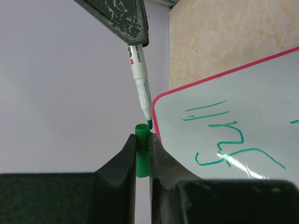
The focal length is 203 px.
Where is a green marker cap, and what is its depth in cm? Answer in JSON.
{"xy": [142, 154], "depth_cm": 14.2}
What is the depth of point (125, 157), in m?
0.096
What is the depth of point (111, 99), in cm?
72.7
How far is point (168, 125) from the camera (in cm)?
31.3
